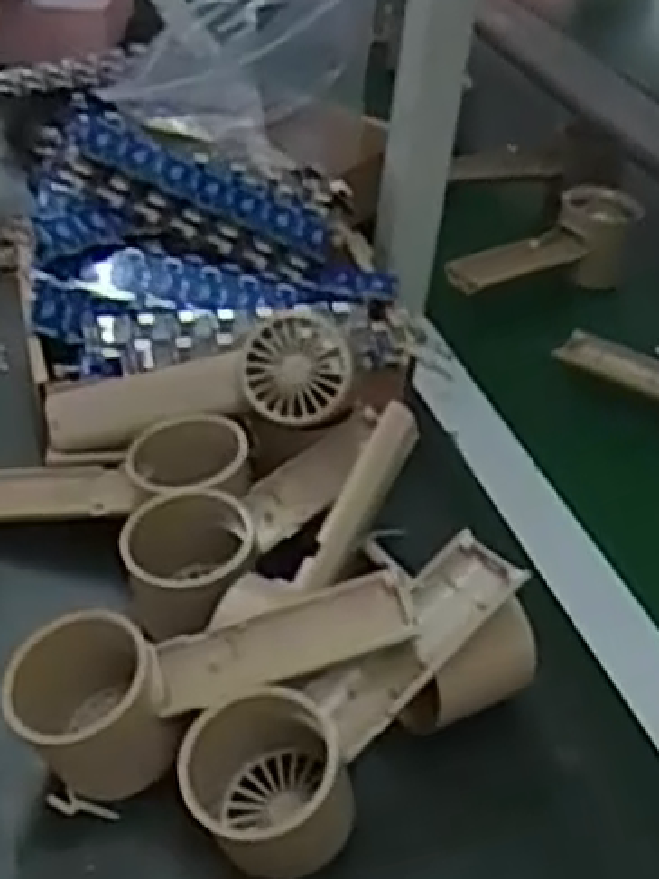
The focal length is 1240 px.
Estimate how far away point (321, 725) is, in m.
0.455
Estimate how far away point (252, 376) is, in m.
0.592
